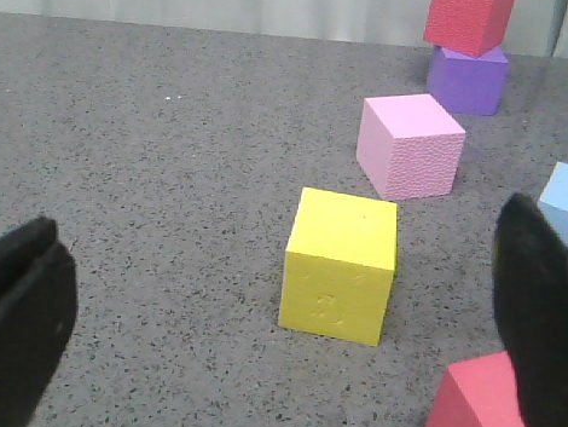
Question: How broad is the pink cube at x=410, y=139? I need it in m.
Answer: Maybe 0.086 m.

